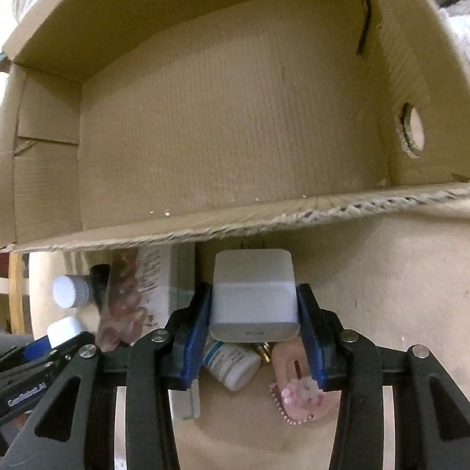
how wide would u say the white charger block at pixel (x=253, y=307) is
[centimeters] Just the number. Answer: 3.9
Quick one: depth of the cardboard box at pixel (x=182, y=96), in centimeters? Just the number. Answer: 17.2
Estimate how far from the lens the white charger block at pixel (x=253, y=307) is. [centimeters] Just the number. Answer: 10.5
